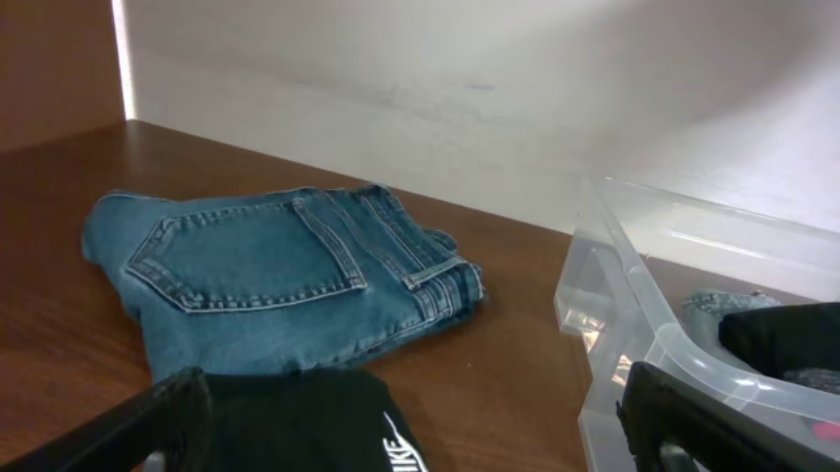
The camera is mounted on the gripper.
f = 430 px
Relative to my fingers, the jeans at (281, 282) is on my left.
The depth of the jeans at (281, 282) is 31.1 cm.
